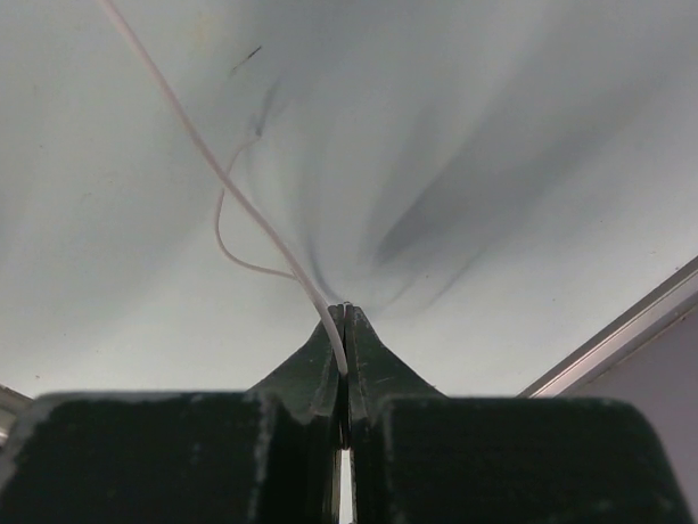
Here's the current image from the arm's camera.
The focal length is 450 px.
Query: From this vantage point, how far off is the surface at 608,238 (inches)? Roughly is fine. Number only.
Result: 6
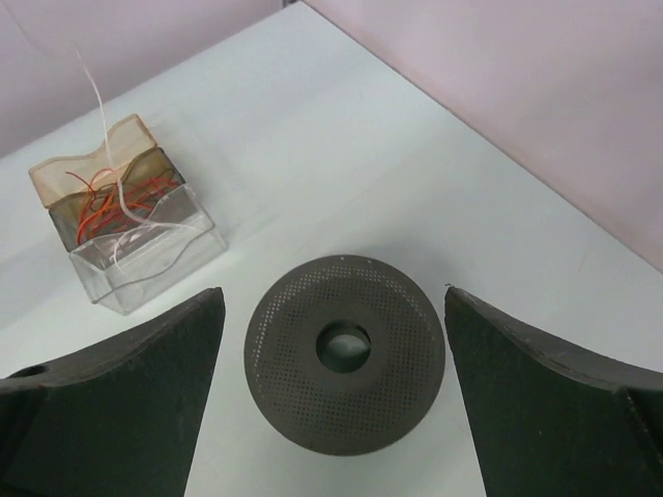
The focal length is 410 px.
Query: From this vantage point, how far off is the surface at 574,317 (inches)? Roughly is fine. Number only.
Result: 18
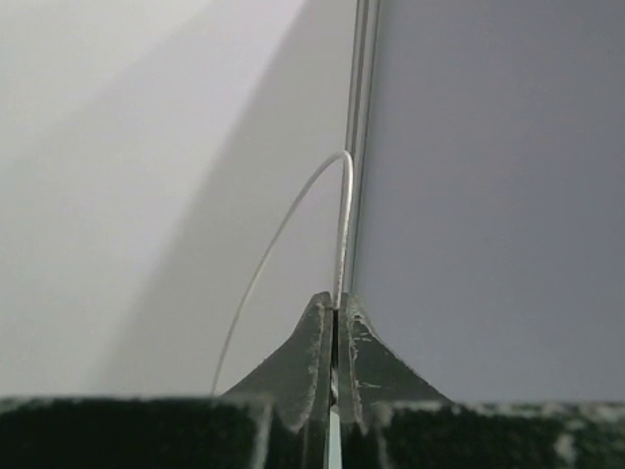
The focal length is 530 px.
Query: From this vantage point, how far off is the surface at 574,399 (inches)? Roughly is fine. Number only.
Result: 32
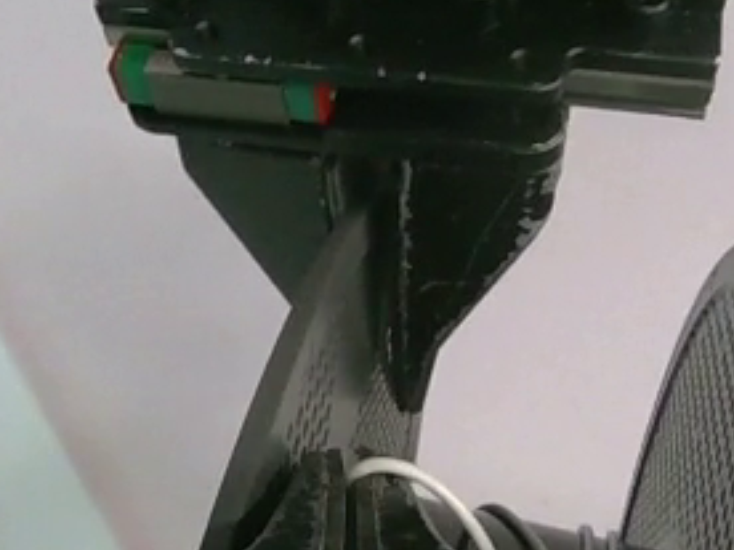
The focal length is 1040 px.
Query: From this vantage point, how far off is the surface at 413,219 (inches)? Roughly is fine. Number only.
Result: 6
